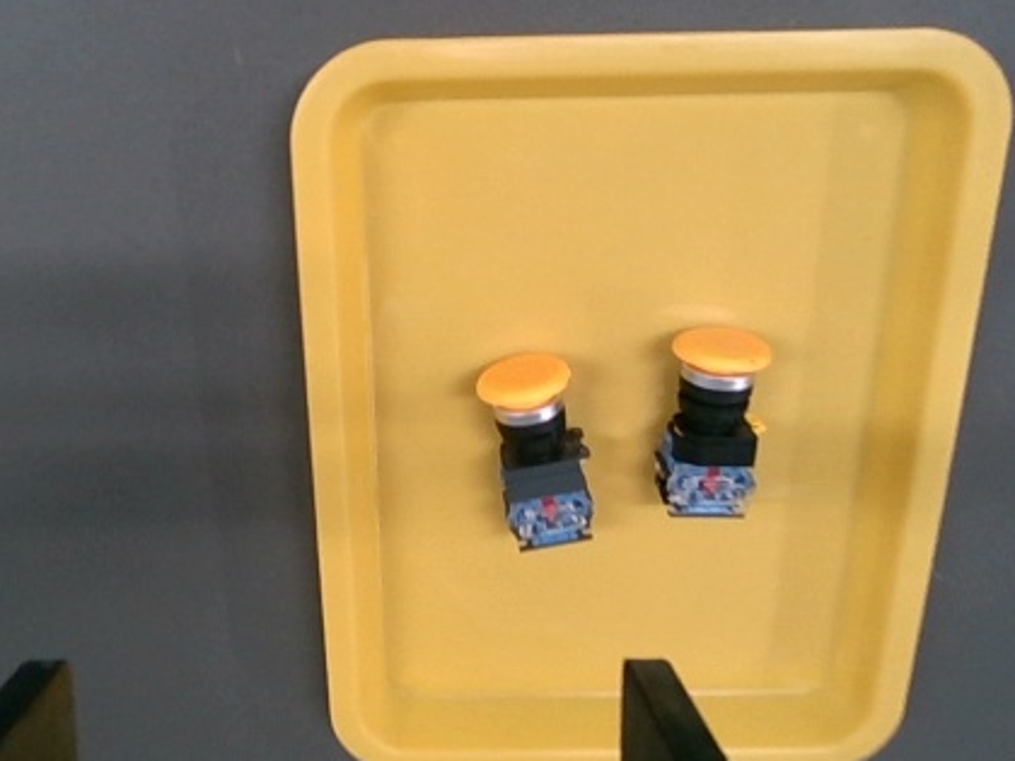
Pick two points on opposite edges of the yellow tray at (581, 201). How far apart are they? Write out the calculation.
True size ≈ 26.3 cm
Edges: (310, 410), (960, 397)
Size in pixels = sqrt((960 - 310)^2 + (410 - 397)^2) = 650 px
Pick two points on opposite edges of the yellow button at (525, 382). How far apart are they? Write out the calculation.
True size ≈ 3.7 cm
Edges: (477, 382), (566, 382)
Size in pixels = 566 - 477 = 89 px
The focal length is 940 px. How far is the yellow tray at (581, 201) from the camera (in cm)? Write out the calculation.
Depth = focal length * true size / size in pixels = 940 * 26.3 / 650 = 38.0 cm
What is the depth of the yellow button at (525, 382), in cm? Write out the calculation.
Depth = focal length * true size / size in pixels = 940 * 3.7 / 89 = 39.1 cm
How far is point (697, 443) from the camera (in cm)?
38.4
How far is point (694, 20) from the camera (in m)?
0.358
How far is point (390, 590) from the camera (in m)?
0.445
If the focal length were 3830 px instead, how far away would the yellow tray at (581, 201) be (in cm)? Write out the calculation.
Depth = focal length * true size / size in pixels = 3830 * 26.3 / 650 = 155.0 cm
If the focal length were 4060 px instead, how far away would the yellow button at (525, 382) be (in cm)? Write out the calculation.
Depth = focal length * true size / size in pixels = 4060 * 3.7 / 89 = 168.8 cm
